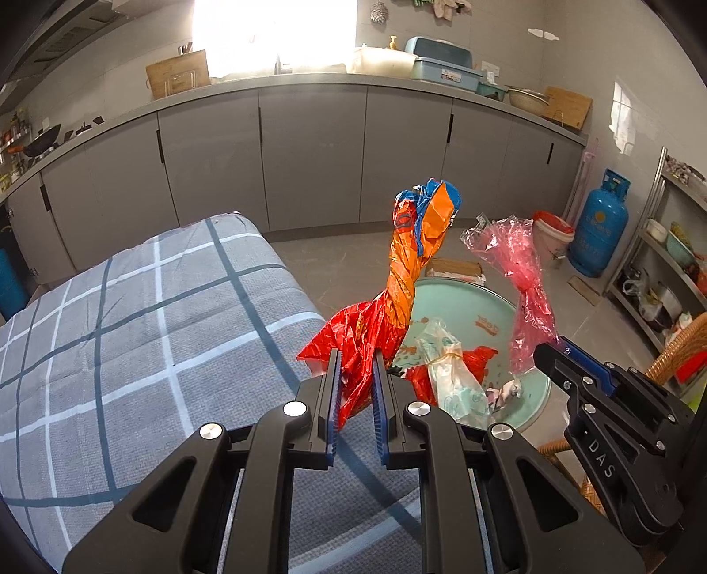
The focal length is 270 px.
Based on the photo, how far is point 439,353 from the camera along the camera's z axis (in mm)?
311

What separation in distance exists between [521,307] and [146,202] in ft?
4.355

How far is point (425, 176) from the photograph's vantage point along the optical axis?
1.192 metres

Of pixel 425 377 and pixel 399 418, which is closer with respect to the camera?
pixel 399 418

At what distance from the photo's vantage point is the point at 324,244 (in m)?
1.281

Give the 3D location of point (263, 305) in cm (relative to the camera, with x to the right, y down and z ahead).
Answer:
(-9.9, 1.7, 28.6)

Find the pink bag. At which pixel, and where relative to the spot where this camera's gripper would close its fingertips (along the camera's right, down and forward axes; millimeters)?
(522,283), offset (117, -39, 34)

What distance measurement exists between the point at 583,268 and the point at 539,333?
168.5 cm

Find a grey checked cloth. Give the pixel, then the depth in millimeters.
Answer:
(146, 336), 240 millimeters

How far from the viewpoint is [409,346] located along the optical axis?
1.351 feet

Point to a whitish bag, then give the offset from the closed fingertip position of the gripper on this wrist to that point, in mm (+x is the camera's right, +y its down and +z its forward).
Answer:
(451,375), offset (105, 58, 140)

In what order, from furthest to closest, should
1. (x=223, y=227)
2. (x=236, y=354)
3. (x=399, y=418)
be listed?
1. (x=223, y=227)
2. (x=236, y=354)
3. (x=399, y=418)

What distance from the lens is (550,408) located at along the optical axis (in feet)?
2.181

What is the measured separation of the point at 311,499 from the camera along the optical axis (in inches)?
5.70

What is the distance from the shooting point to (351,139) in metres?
1.001

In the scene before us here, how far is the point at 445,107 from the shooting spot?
96.3cm

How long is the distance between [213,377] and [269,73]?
1524 millimetres

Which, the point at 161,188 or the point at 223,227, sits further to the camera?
the point at 161,188

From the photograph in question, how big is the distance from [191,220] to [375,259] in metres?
0.857

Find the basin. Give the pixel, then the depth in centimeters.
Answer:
[469, 305], 35.0 centimeters

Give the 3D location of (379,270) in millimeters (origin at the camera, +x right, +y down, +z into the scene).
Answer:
(109, -83, 1158)
